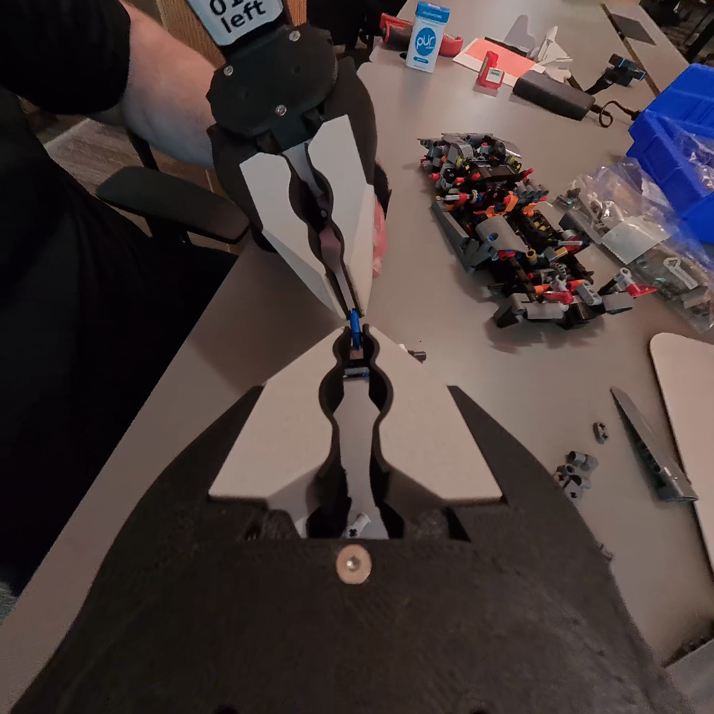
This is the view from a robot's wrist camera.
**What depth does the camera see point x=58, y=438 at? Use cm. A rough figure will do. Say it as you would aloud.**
Twenty centimetres.

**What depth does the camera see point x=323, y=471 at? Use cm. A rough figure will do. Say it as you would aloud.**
Seven centimetres.

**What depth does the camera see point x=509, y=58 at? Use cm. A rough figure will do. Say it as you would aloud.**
Fifty-eight centimetres.

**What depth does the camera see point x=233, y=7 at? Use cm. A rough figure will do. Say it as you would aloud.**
Fourteen centimetres.

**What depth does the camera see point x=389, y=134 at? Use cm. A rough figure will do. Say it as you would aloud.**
Forty centimetres.

